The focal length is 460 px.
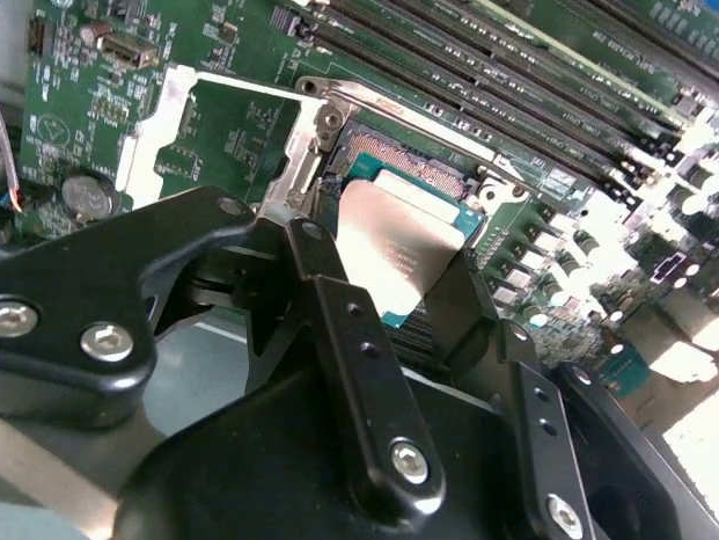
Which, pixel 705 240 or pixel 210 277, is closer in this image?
pixel 210 277

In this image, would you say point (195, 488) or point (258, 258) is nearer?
point (195, 488)

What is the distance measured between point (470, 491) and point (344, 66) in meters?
0.144

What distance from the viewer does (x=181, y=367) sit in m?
0.197

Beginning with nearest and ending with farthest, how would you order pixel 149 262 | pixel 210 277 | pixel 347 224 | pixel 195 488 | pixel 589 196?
pixel 195 488, pixel 149 262, pixel 210 277, pixel 347 224, pixel 589 196

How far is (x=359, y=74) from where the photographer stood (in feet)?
0.542

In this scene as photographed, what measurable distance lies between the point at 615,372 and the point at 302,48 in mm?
219

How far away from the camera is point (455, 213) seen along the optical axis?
0.147 meters

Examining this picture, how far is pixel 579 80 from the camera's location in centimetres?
16.4

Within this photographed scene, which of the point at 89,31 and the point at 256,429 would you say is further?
the point at 89,31

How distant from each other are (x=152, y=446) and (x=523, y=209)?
0.173 metres

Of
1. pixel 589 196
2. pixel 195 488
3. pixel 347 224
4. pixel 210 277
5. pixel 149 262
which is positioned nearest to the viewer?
pixel 195 488

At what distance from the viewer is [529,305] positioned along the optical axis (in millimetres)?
221

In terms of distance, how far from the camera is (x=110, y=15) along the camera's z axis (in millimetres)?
149

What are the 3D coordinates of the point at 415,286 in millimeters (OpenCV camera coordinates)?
(19, 6, 160)

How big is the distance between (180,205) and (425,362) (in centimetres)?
17.2

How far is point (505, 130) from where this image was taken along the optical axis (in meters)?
0.175

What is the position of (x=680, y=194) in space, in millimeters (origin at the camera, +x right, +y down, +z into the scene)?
(132, -31, 187)

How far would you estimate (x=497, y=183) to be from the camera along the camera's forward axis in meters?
0.184

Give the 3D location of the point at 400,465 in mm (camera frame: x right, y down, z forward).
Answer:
(5, 26, 62)

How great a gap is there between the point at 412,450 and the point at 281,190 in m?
0.135

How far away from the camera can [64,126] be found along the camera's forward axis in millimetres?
177

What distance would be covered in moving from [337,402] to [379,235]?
8.5 cm
